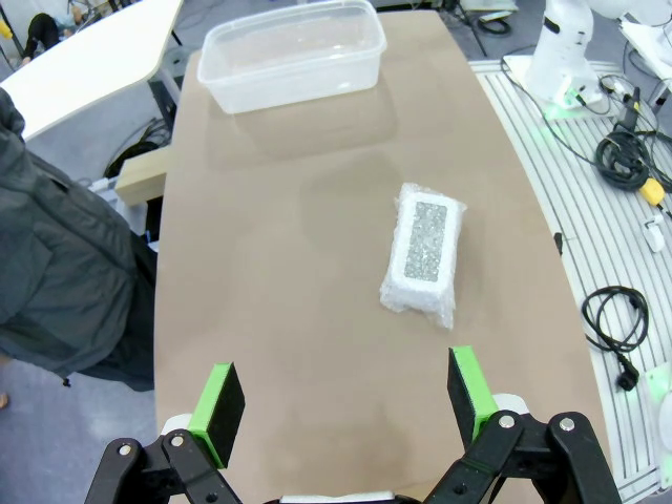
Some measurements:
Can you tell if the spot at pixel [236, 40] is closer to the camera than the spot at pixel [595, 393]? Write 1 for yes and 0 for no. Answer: 0
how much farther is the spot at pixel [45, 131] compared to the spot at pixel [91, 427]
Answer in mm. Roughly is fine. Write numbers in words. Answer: nine hundred fifteen millimetres
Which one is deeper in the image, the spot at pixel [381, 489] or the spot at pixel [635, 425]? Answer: the spot at pixel [635, 425]
